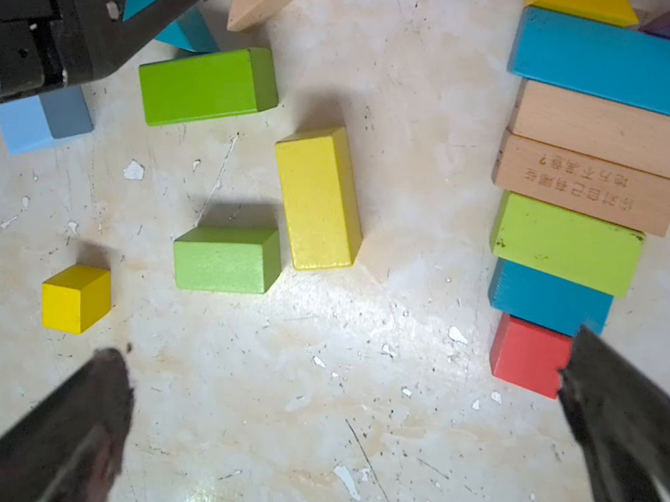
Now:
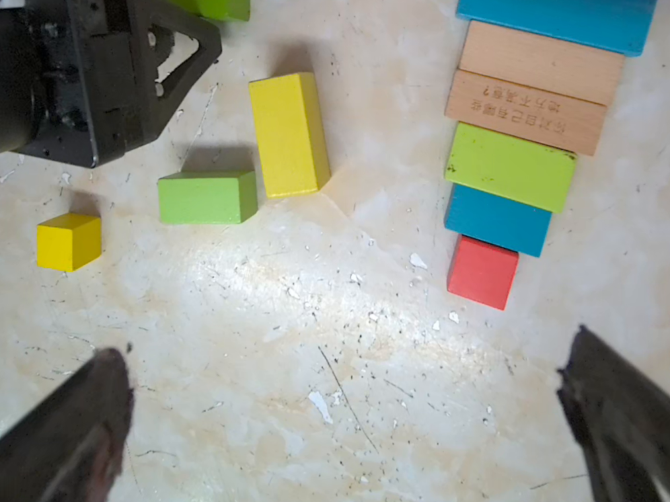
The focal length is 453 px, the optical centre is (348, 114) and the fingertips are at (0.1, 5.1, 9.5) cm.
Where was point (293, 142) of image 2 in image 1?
[324, 207]
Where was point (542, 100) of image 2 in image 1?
[607, 173]
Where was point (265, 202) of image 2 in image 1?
[290, 264]
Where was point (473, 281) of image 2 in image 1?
[520, 365]
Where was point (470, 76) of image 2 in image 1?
[525, 142]
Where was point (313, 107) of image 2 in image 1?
[347, 170]
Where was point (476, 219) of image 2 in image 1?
[526, 298]
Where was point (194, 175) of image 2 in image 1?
[213, 237]
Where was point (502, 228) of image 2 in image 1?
[555, 310]
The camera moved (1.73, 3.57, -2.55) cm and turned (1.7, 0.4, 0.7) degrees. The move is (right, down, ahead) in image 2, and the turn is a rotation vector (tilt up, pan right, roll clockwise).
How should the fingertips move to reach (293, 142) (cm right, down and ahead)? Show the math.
In image 1: (324, 207)
Lens distortion: small
With the camera's turn undone = (324, 207) rotated by (-1.7, -0.4, -0.7) degrees = (322, 221)
Shift in y = 221 − 142 = 79 px
Pixels from centre = 221 − 114 = 107 px
Depth = (focal length × move down − pixels from centre × move ahead) ÷ shift = (453 × 3.57 − 107 × (-2.55)) ÷ 79 = (1617.21 − (-272.85)) ÷ 79 = 1890.06 ÷ 79 = 23.9 cm
Right of the camera = (x − centre x) × depth ÷ focal length = (293 − 348) × 23.9 ÷ 453 = -2.9 cm
Down from the camera = (y − centre y) × depth ÷ focal length = (142 − 114) × 23.9 ÷ 453 = 1.5 cm
From the fingertips = (right, down, depth) − fingertips = (-2.9, 1.5, 23.9) − (0.1, 5.1, 9.5) = (-3.0, -3.6, 14.4) cm
Between the fingers? no
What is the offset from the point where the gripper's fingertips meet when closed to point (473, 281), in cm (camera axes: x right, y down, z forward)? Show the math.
In image 1: (520, 365)
Lens distortion: small
With the camera's turn undone = (520, 365) rotated by (-1.7, -0.4, -0.7) degrees = (522, 380)
Shift in y = 380 − 281 = 99 px
Pixels from centre = 380 − 114 = 266 px
Depth = (focal length × move down − pixels from centre × move ahead) ÷ shift = (453 × 3.57 − 266 × (-2.55)) ÷ 99 = (1617.21 − (-678.3)) ÷ 99 = 2295.51 ÷ 99 = 23.2 cm
Right of the camera ≈ 6.4 cm
Down from the camera ≈ 8.0 cm
From the fingertips = (right, down, depth) − fingertips = (6.4, 8.0, 23.2) − (0.1, 5.1, 9.5) = (6.3, 2.9, 13.7) cm
Between the fingers? no
